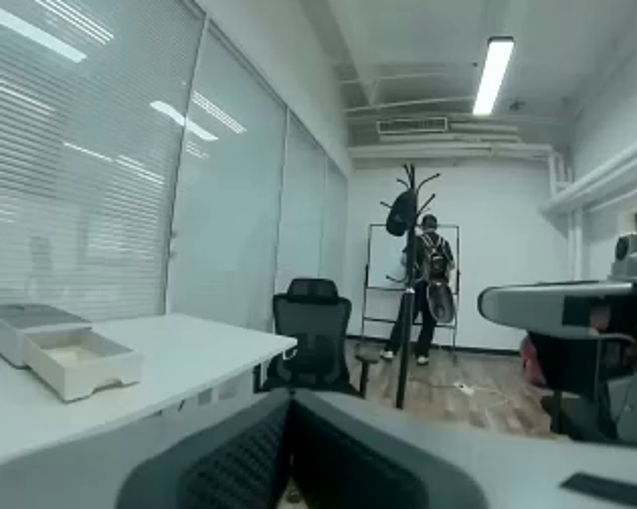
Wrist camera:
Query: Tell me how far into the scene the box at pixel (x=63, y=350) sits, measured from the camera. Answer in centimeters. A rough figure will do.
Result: 55 cm.
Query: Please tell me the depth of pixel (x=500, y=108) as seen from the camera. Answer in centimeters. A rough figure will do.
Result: 337 cm.
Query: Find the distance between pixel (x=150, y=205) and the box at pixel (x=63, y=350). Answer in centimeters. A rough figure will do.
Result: 73 cm.
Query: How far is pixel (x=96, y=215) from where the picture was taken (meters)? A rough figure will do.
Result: 0.89 m.
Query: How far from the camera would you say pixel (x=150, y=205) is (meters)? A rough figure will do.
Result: 1.13 m.
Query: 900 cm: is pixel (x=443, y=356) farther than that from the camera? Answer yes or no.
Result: No.
